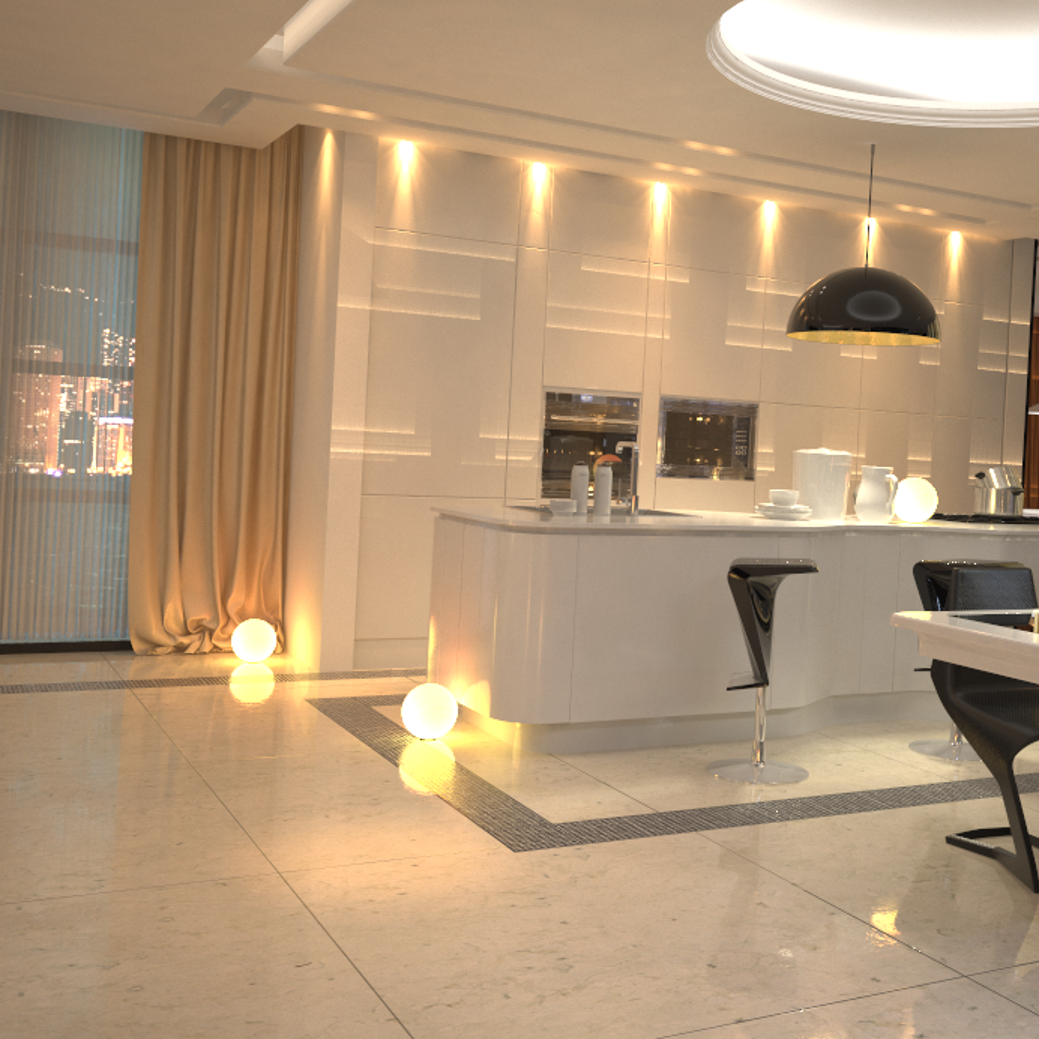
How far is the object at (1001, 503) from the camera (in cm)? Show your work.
Edge pixels: (974, 500), (1022, 503)
True size ≈ 25.2 cm
Size in pixels = √((1022 − 974)² + (503 − 500)²) = 48 px
Focal length ≈ 1330 px
Distance = focal length × true size ÷ size in pixels = 1330 × 25.2 ÷ 48 = 698.2 cm
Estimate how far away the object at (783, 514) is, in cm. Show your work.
Edge pixels: (757, 513), (810, 514)
True size ≈ 24.0 cm
Size in pixels = √((810 − 757)² + (514 − 513)²) = 53 px
Distance = focal length × true size ÷ size in pixels = 1330 × 24.0 ÷ 53 = 602.3 cm
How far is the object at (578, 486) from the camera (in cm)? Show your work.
Edge pixels: (581, 462), (578, 514)
True size ≈ 21.2 cm
Size in pixels = √((581 − 578)² + (514 − 462)²) = 52 px
Distance = focal length × true size ÷ size in pixels = 1330 × 21.2 ÷ 52 = 542.2 cm
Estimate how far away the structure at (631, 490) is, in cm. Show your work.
Edge pixels: (630, 441), (630, 514)
True size ≈ 30.6 cm
Size in pixels = 514 − 441 = 73 px
Distance = focal length × true size ÷ size in pixels = 1330 × 30.6 ÷ 73 = 557.5 cm
